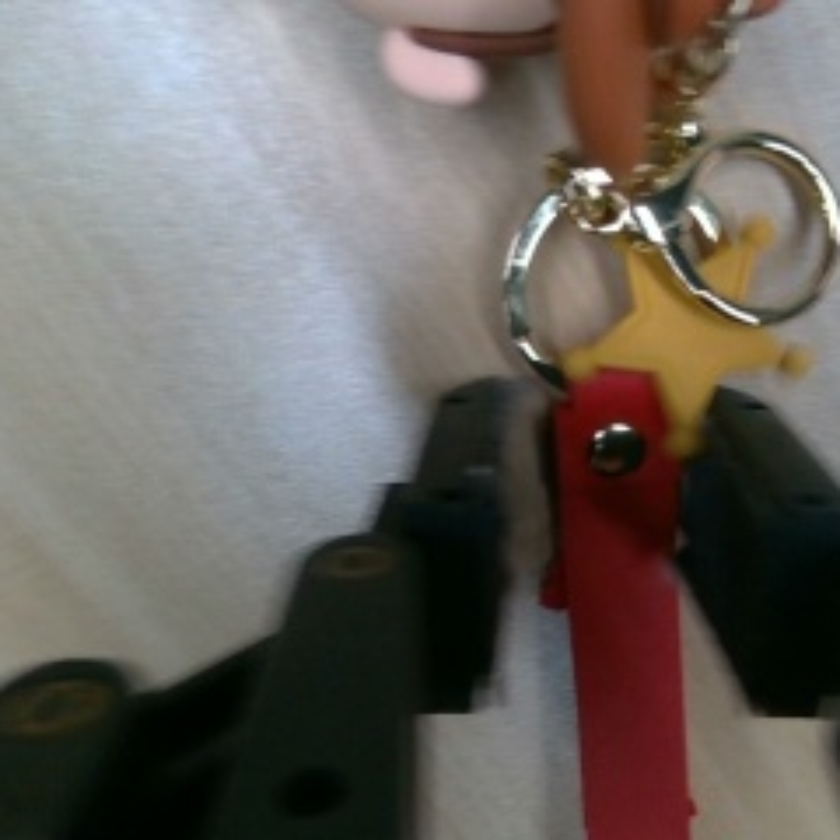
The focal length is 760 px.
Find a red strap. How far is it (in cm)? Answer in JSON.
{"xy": [610, 582], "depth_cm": 9.4}
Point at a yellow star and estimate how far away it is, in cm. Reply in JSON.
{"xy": [677, 341], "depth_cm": 8.7}
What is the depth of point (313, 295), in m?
0.10
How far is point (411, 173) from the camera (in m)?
0.10
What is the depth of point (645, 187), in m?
0.08
